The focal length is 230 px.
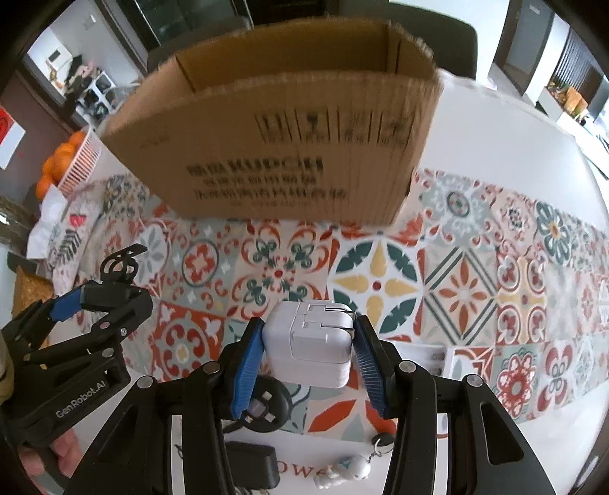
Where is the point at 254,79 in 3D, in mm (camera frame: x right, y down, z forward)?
(-56, -192, 186)

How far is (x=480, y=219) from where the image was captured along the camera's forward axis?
20.6cm

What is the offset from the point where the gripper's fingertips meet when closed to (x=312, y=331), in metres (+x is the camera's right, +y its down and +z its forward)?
(0.001, -0.008, -0.034)

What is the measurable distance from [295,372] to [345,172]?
123 millimetres

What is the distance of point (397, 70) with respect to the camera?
0.142 m

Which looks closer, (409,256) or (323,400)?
(323,400)

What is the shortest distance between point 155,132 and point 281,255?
15.6 cm

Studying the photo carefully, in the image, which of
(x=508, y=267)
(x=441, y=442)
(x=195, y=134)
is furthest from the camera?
(x=508, y=267)

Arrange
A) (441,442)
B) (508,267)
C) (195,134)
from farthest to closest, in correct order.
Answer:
1. (508,267)
2. (441,442)
3. (195,134)

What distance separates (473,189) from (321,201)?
0.627 ft

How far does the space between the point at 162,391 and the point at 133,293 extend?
0.303ft

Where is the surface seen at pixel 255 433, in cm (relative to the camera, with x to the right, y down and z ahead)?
(-5.1, 16.5, 17.8)

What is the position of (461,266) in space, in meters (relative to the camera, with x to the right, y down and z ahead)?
(0.152, 0.004, 0.196)

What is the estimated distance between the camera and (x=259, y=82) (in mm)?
83

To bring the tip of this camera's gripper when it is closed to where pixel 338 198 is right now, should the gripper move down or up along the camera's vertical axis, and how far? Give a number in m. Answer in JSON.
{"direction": "up", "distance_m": 0.085}

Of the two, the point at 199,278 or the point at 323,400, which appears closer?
the point at 323,400

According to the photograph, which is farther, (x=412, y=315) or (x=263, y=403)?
(x=412, y=315)

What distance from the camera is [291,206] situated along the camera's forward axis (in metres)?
0.198

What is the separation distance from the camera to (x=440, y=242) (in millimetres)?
206

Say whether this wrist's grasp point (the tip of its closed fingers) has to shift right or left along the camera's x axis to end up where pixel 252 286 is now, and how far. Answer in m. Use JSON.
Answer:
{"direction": "left", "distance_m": 0.054}

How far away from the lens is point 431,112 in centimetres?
8.7

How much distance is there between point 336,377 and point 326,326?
0.032 meters

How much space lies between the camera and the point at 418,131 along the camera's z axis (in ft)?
0.323

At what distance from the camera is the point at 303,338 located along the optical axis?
94 millimetres

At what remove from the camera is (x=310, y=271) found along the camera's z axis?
0.216 meters

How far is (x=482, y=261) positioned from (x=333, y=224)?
6.38 inches

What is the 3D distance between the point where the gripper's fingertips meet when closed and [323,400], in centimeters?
10.1
